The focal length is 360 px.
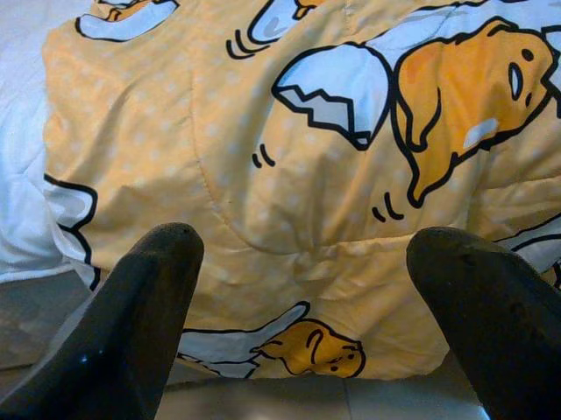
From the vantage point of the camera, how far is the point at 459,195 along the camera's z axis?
0.290 m

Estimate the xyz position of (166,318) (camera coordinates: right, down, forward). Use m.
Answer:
(-0.024, 0.024, 0.075)

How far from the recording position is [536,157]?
0.984ft

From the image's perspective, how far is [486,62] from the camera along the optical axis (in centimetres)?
29.5

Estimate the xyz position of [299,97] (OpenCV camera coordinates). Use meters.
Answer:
(0.017, -0.098, 0.317)

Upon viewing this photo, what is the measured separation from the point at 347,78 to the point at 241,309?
241 millimetres

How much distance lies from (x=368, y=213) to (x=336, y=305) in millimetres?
128

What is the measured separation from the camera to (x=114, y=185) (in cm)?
32.6

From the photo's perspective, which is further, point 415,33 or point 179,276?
point 415,33

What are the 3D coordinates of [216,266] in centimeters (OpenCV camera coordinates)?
(-5.8, 5.5, 32.7)

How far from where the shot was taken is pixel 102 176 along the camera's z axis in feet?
1.083

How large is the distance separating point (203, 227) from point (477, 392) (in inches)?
10.33

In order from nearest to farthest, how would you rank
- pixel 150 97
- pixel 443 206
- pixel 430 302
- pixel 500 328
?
1. pixel 500 328
2. pixel 430 302
3. pixel 443 206
4. pixel 150 97

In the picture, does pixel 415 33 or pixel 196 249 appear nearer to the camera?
pixel 196 249

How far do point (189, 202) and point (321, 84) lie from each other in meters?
0.157

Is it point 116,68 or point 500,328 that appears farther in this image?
point 116,68

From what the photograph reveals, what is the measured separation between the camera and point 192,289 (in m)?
0.098

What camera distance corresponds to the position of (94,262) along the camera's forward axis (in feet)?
1.101

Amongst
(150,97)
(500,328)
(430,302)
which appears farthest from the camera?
(150,97)

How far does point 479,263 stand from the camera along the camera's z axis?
7.4 cm

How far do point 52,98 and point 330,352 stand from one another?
41.7 cm

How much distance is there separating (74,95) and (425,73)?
0.341 m

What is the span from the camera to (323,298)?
392mm
